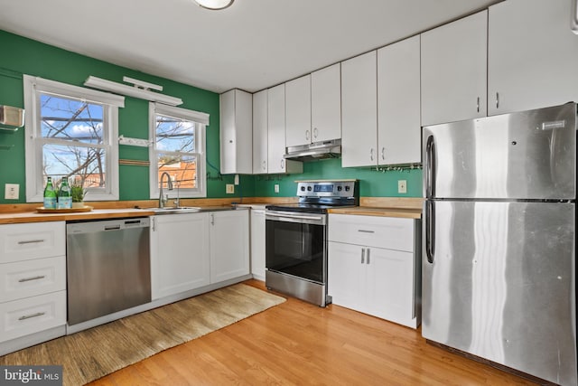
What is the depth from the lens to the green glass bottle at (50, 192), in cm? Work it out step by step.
Edge pixels: (50, 176), (50, 209)
Real size across the line of sight ≈ 26.2 cm
Size in the image = 209 - 176 = 33 px
Focal length ≈ 300 px
Depth = focal length · real size / size in the image = 300 · 26.2 / 33 = 238.2 cm
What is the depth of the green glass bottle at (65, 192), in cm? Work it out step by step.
Edge pixels: (64, 176), (64, 209)
Real size across the line of sight ≈ 27.3 cm
Size in the image = 209 - 176 = 33 px
Depth = focal length · real size / size in the image = 300 · 27.3 / 33 = 248.2 cm
